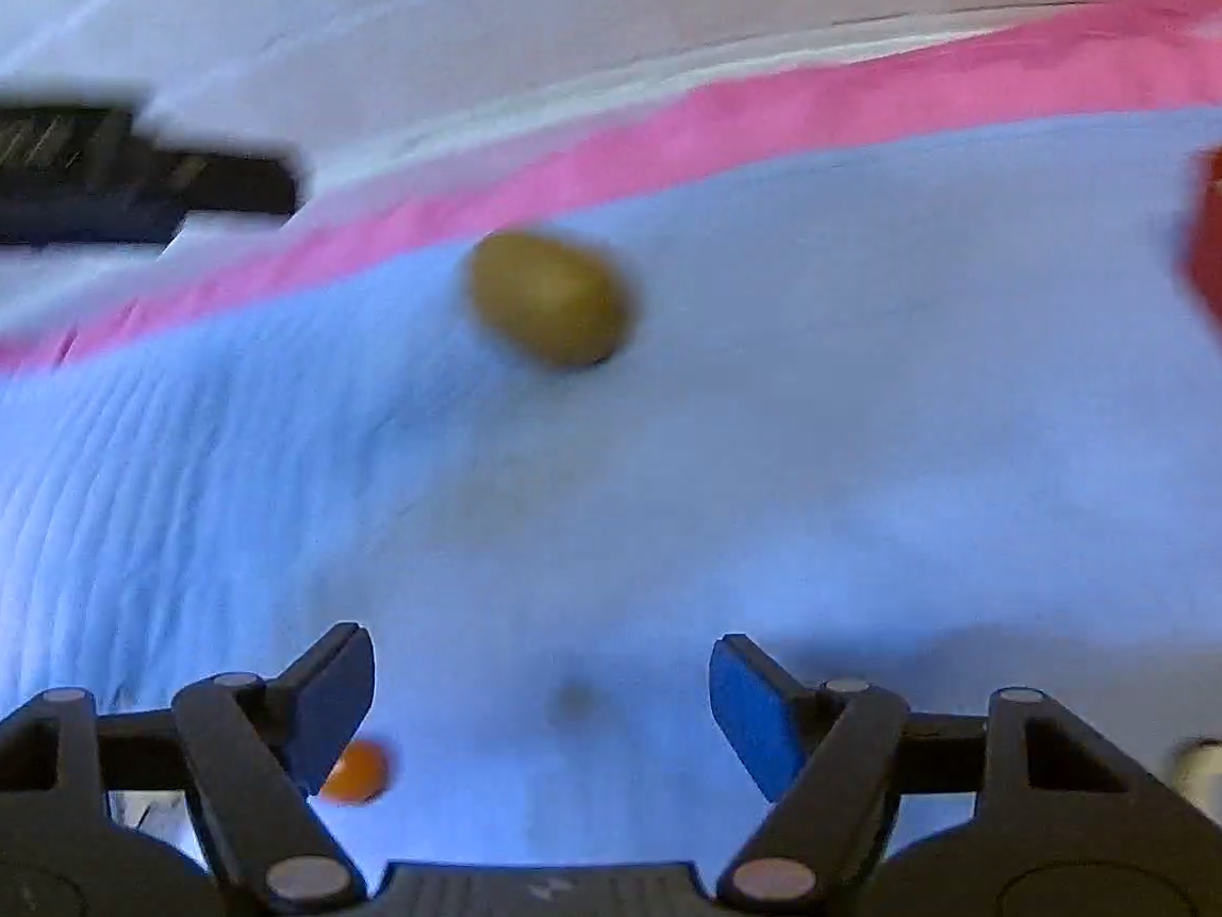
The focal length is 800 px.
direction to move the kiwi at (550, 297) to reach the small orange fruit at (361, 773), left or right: left
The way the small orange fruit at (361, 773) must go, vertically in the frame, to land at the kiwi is up.
